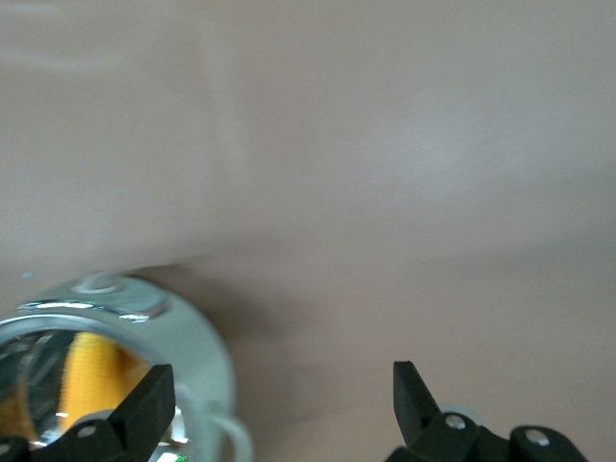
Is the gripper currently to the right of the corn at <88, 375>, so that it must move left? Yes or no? Yes.
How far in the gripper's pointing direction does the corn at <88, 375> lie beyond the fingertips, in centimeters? Estimated 17.0 centimeters.
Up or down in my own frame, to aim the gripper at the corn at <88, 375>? It's down.
